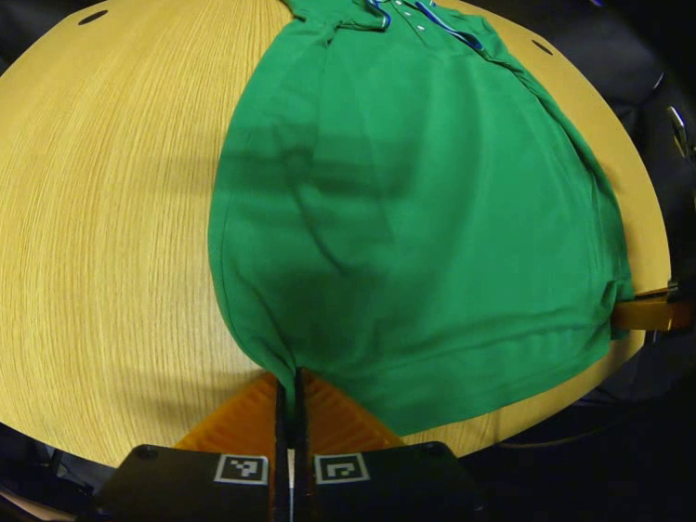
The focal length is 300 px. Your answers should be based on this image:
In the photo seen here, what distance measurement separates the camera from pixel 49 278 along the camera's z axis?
0.344 feet

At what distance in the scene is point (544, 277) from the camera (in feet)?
0.561

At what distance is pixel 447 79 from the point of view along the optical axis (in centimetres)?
18.8

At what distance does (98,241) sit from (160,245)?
4.1 centimetres

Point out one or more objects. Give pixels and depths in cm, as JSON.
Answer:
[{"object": "green shirt", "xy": [407, 195], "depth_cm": 15.7}, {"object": "wooden desk", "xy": [73, 195], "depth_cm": 11.7}]

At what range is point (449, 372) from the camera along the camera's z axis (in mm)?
143

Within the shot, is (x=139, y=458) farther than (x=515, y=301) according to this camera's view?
No

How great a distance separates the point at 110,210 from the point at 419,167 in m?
0.178

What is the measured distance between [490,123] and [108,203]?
0.869 feet

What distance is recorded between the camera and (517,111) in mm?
203

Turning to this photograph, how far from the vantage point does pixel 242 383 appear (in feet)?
0.407

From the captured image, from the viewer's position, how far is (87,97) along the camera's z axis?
0.428 ft

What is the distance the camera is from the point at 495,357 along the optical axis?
0.497ft

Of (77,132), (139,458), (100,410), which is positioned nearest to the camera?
(139,458)

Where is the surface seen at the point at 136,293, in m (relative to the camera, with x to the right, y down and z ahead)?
(-0.103, 0.019, 0.119)

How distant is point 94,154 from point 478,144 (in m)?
0.253

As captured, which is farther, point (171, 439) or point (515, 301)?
point (515, 301)

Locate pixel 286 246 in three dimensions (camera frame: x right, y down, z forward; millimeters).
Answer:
(-29, -8, 138)
